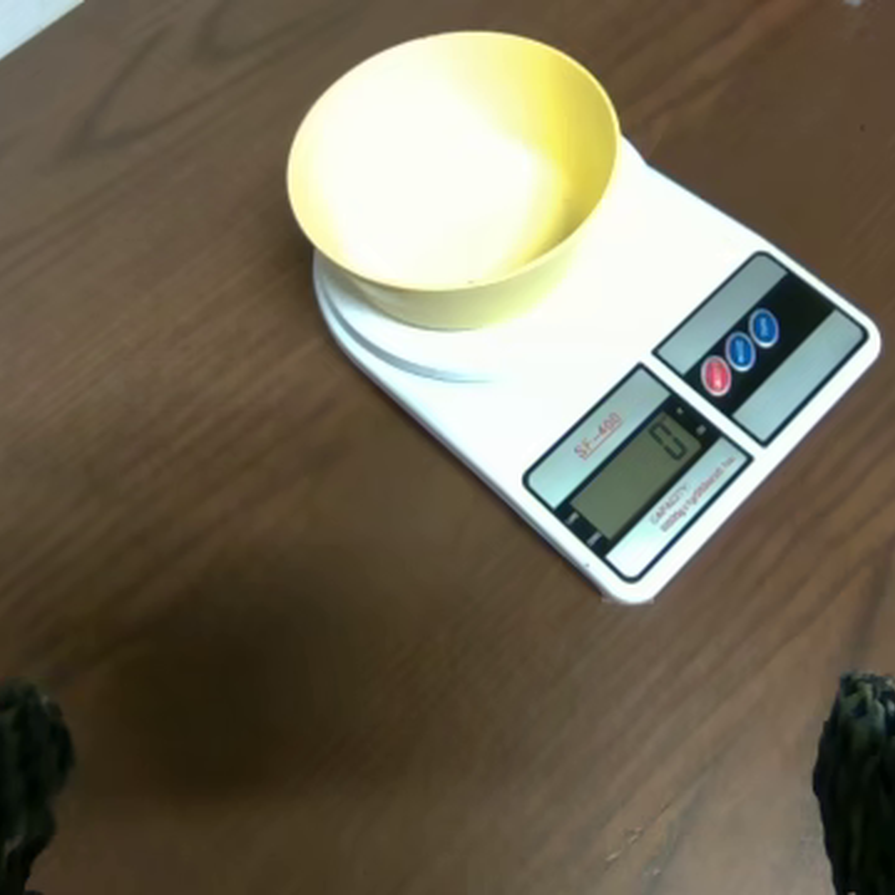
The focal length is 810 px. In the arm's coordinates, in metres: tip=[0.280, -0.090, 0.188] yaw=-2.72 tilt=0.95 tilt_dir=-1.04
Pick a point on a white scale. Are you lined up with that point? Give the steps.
White scale: pixel (622, 406)
Going straight down, the gripper lands at: (524, 821)
Error right in the image ≈ 0.042 m
Error up in the image ≈ 0.140 m
Image right, in the arm's axes = (cos(yaw), sin(yaw)) = (cos(-2.72), sin(-2.72)) = (-0.912, -0.409)
Image up, in the arm's axes = (-sin(yaw), cos(yaw)) = (0.409, -0.912)
Move = error right × image right + error up × image up = 0.042 × (-0.912, -0.409) + 0.140 × (0.409, -0.912) = (0.019, -0.145) m
New position = tip + move = (0.280, -0.090) + (0.019, -0.145) = (0.299, -0.235) m
Length of the move = √(0.019² + (-0.145)²) = 0.146 m
Lined up (within 0.02 m)? 0.146 ≥ 0.02, so no
